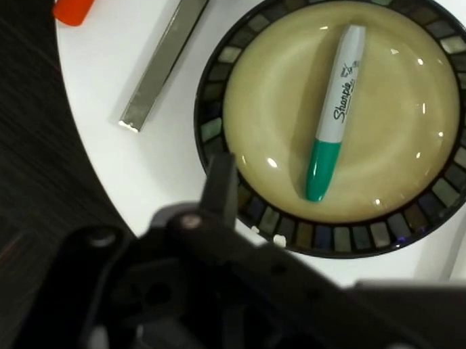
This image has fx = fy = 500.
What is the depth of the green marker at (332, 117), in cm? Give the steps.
True size ≈ 12.9 cm
Edge pixels: (313, 201), (355, 25)
Size in the image = √((355 − 313)² + (201 − 25)²) = 181 px
Distance from the camera = focal length × true size ÷ size in the image = 500 × 12.9 ÷ 181 = 35.6 cm
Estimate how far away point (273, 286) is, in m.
0.087
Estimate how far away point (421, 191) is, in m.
0.366
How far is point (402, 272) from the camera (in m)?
0.424
